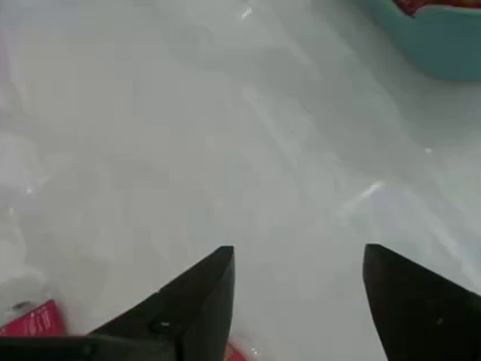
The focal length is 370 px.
- end effector to the basket at pixel (478,40) axial: 12.5 centimetres
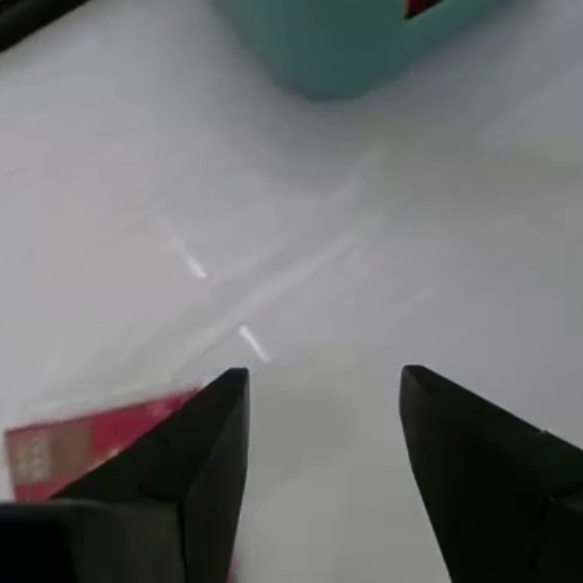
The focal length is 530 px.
- end effector to the half-hidden loose bag at pixel (94,446) axial: 12.0 centimetres
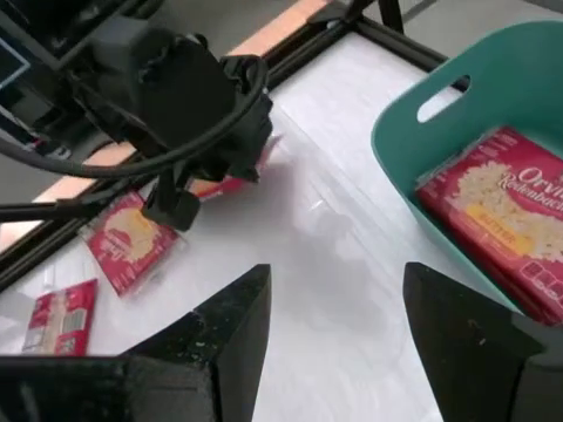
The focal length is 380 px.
- end effector to the basket at pixel (452,70) axial: 25.2 centimetres
